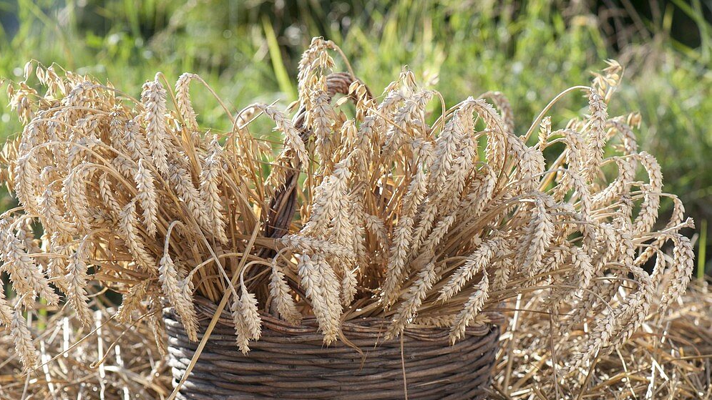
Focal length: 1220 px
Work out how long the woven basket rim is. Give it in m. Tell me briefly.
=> Around 0.35 m, longest side.
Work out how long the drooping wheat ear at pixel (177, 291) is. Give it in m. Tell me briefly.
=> Around 0.11 m, longest side.
